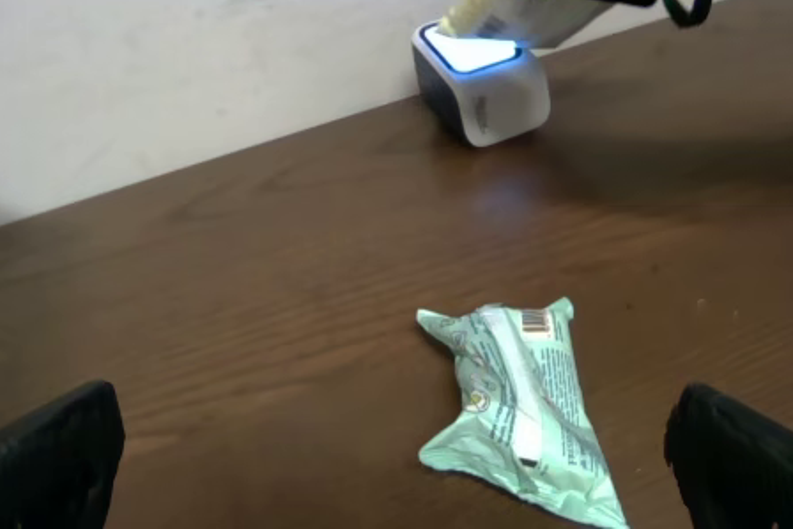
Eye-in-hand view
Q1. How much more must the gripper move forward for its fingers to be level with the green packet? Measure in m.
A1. 0.095 meters.

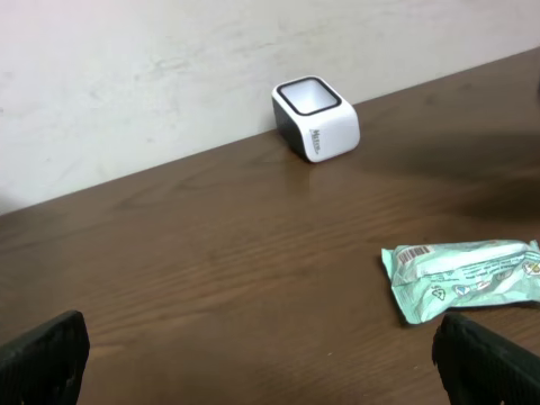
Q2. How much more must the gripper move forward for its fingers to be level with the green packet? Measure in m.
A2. 0.158 meters.

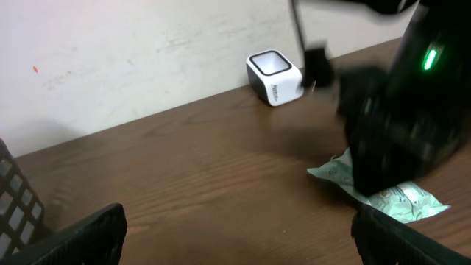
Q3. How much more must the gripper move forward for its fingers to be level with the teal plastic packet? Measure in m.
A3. 0.130 meters.

